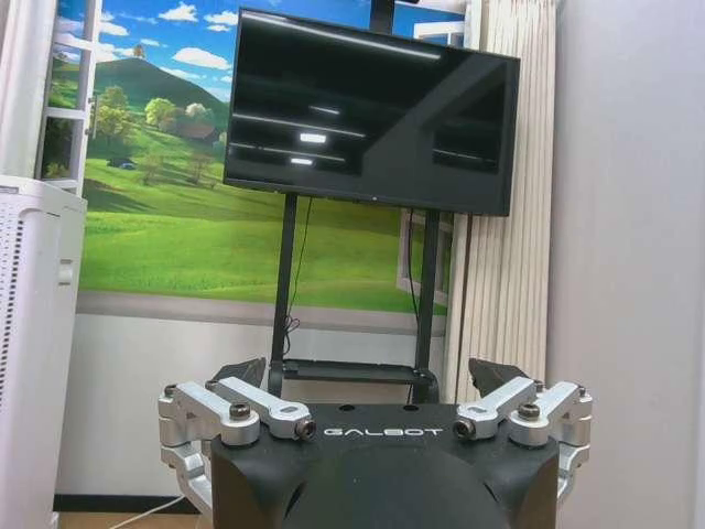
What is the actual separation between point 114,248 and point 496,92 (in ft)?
4.759

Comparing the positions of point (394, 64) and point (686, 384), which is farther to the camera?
point (394, 64)

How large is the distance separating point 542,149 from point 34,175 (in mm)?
1795

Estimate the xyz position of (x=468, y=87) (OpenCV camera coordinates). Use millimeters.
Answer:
(415, -617, 1455)

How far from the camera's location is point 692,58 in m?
1.131

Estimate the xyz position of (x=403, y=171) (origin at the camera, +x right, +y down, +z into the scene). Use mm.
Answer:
(188, -321, 1421)

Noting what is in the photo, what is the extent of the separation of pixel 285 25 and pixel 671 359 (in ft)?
4.841

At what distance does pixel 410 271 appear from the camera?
1.670 meters

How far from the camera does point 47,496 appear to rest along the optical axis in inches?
47.99

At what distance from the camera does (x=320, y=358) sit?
162.0 centimetres

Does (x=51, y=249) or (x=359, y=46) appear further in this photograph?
(x=359, y=46)

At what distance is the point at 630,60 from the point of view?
1325 millimetres

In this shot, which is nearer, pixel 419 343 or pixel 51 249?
pixel 51 249

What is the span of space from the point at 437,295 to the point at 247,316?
731 millimetres

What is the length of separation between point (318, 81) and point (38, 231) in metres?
0.901

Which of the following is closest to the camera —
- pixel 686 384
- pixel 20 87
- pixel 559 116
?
pixel 686 384

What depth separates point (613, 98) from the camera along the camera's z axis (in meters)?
1.384

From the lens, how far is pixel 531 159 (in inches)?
62.92

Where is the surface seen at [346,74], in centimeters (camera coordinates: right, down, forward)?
(-0.2, -62.9, 138.6)

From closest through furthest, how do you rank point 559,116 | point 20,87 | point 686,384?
point 686,384 < point 20,87 < point 559,116

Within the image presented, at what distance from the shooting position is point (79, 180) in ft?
4.974

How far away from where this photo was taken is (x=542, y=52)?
5.329ft

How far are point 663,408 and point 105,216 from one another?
1.838 meters
